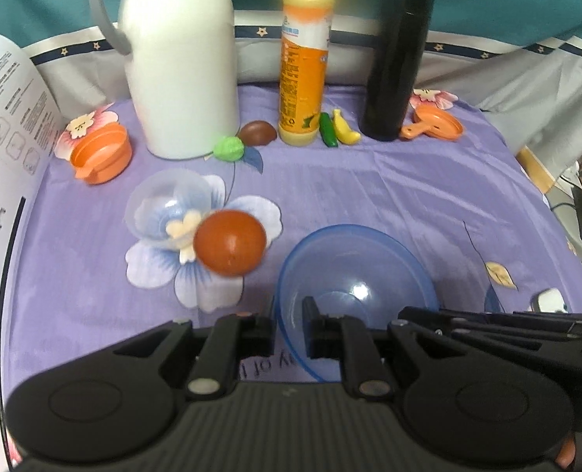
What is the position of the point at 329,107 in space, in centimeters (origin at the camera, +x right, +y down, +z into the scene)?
(6.1, -20.2, 42.4)

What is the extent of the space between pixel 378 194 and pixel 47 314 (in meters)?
0.406

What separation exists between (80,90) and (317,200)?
0.471m

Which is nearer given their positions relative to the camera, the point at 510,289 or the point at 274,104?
the point at 510,289

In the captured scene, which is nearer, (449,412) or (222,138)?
(449,412)

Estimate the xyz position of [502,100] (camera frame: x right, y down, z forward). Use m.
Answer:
(0.466, -0.296, 0.460)

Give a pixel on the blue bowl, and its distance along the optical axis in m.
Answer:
[358,278], 0.187 m

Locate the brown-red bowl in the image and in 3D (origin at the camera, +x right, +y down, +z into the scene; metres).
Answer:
[230, 242], at (-0.051, 0.006, 0.243)

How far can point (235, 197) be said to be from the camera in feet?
1.053

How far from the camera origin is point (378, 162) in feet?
1.191

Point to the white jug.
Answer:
(179, 68)

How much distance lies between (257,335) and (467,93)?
0.609m

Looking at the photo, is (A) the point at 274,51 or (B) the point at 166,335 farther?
(A) the point at 274,51

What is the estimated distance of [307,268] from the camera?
177 mm

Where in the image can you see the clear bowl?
(167,204)

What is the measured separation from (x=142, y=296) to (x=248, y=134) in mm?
238

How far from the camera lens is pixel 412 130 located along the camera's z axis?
0.385 m

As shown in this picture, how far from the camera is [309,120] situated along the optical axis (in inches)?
13.47

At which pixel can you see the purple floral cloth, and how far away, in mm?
[403, 200], 331 mm

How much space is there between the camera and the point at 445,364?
6.4cm

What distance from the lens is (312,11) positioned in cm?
22.5

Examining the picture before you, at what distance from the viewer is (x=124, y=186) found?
0.325 metres
